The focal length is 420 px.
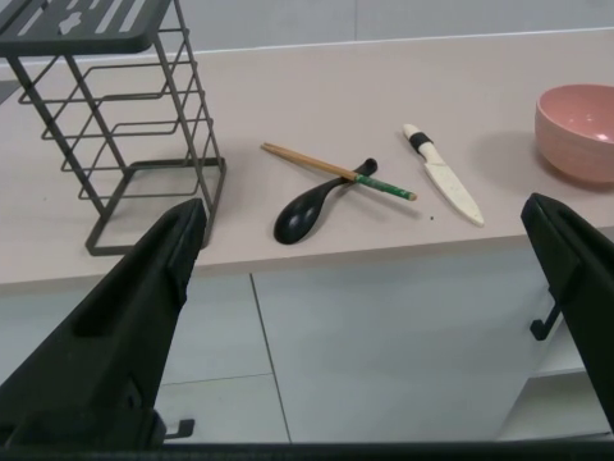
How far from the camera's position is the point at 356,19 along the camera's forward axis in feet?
2.76

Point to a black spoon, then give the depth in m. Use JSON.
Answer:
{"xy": [314, 209], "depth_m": 0.423}

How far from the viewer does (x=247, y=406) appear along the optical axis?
25.09 inches

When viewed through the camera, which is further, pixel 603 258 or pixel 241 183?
pixel 241 183

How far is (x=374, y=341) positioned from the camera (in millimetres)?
536

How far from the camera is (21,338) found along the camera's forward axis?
502 millimetres

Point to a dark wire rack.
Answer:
[122,115]

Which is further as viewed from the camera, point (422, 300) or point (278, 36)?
point (278, 36)

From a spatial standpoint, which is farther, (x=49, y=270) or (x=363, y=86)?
(x=363, y=86)

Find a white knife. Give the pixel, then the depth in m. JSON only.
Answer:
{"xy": [444, 174], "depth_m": 0.477}

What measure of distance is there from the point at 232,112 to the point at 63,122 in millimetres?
249

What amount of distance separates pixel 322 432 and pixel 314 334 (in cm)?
30.5

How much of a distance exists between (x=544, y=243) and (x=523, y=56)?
81.8 centimetres

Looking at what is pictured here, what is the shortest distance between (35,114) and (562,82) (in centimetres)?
85.1

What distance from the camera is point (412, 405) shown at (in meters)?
0.68

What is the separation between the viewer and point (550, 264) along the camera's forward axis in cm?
11.1

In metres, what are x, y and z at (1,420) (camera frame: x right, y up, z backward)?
(-0.046, -0.029, -0.067)

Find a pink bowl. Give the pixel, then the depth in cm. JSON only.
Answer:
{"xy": [610, 129], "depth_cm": 49.2}

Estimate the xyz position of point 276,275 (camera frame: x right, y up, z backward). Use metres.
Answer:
(-0.031, -0.047, -0.437)

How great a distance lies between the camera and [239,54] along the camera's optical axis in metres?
0.85

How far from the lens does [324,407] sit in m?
0.66
